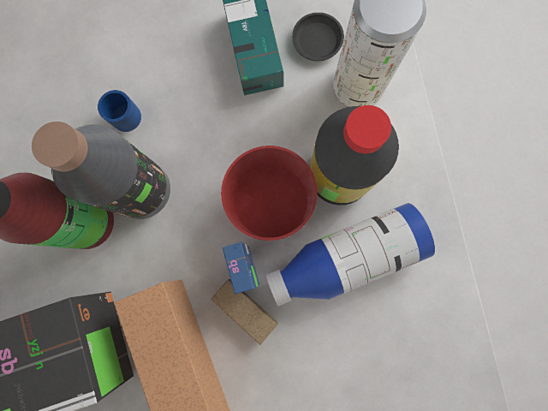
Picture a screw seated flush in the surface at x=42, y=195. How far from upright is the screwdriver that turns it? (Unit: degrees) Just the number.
65
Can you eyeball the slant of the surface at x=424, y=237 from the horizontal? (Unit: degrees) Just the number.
15
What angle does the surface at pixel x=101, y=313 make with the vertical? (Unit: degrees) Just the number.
0
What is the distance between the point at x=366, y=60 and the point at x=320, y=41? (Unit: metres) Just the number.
0.124
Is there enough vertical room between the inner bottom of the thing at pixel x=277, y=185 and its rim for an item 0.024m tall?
Yes.
